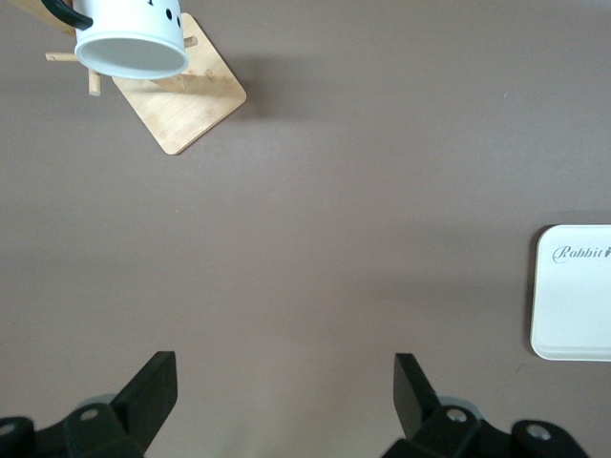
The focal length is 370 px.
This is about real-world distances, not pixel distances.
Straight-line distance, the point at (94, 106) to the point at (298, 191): 358 millimeters.
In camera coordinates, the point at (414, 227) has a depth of 583 millimeters.
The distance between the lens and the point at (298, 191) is 588 millimeters.
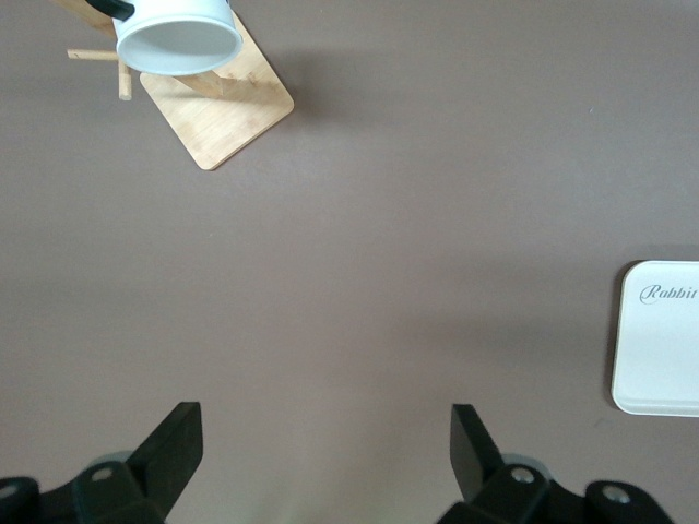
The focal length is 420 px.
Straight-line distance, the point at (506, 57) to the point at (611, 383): 471 millimeters.
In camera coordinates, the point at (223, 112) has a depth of 573 millimeters.
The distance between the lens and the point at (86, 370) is 644 millimeters.
